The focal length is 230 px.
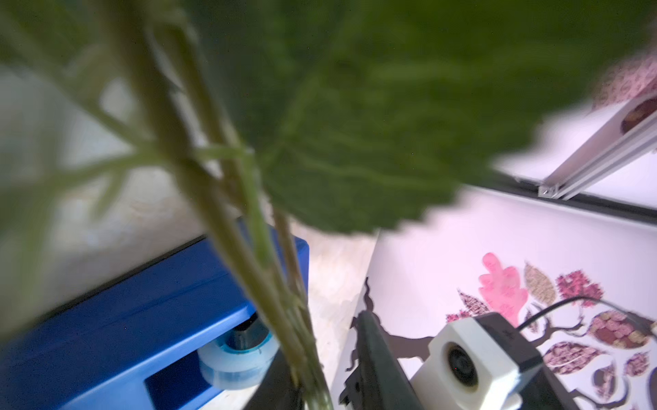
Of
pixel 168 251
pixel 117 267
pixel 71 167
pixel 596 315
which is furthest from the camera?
pixel 596 315

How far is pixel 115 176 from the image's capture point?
4.28 inches

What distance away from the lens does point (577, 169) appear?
1.716ft

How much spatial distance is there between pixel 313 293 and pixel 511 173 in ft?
2.167

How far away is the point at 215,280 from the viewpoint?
0.420 feet

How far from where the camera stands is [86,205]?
0.102 meters

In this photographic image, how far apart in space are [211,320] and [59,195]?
8.0 cm

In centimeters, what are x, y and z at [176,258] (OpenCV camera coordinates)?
(-9.5, 3.5, 14.1)

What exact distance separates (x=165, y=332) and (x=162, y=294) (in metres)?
0.023

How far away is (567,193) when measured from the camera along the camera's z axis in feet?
1.885

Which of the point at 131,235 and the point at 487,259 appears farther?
the point at 487,259

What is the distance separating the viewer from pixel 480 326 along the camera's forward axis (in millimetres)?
133

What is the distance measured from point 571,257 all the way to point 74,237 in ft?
2.859

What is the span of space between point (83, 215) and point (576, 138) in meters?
0.734

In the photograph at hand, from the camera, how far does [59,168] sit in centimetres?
9.2

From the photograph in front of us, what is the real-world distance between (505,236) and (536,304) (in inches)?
6.48

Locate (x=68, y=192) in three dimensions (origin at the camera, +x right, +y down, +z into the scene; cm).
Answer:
(-11.0, -0.2, 9.6)

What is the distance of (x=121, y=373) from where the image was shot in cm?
8.7

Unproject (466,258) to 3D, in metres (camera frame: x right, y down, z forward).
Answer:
(0.386, 0.160, 0.653)

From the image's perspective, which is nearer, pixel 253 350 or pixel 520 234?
pixel 253 350

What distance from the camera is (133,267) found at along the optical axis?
126mm

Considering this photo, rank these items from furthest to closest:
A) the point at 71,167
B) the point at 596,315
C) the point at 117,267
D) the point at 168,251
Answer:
1. the point at 596,315
2. the point at 168,251
3. the point at 117,267
4. the point at 71,167

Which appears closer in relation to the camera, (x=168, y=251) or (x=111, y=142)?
(x=111, y=142)
